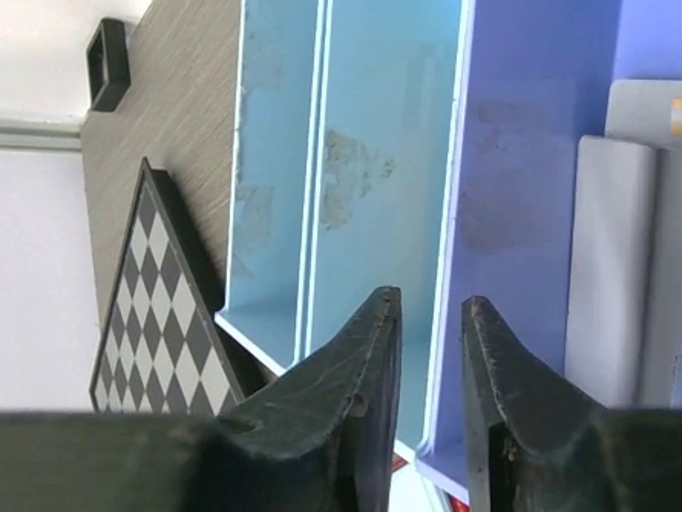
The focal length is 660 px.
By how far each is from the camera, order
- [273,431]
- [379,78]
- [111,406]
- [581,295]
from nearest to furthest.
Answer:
[273,431] < [581,295] < [379,78] < [111,406]

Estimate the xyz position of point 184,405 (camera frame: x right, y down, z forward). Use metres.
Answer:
(-0.114, 0.111, 0.520)

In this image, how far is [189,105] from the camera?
0.54m

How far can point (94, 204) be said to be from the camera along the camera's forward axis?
2.629 ft

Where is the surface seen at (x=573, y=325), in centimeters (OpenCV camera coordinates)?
(7.9, 2.4, 21.7)

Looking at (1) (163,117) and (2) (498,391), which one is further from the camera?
(1) (163,117)

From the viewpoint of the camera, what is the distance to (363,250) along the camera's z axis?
25.9cm

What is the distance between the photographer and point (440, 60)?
258 millimetres

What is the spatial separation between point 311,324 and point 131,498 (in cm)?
21.7

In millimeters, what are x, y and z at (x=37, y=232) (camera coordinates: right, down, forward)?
(-359, -30, 856)

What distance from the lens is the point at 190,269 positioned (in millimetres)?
502

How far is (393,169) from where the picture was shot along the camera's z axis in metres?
0.26

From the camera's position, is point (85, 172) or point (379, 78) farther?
point (85, 172)

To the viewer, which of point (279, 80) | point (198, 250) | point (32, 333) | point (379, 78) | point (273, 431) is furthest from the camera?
point (32, 333)

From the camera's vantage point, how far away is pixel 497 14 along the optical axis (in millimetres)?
176

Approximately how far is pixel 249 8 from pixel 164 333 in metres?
0.33

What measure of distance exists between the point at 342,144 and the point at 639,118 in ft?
0.35

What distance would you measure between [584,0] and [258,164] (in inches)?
6.54

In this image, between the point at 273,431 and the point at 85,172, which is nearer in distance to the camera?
the point at 273,431

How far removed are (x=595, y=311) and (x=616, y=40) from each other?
0.09m

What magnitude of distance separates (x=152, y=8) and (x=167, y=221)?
20.8 centimetres

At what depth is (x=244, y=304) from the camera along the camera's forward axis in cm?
32.2

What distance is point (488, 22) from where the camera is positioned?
0.572ft
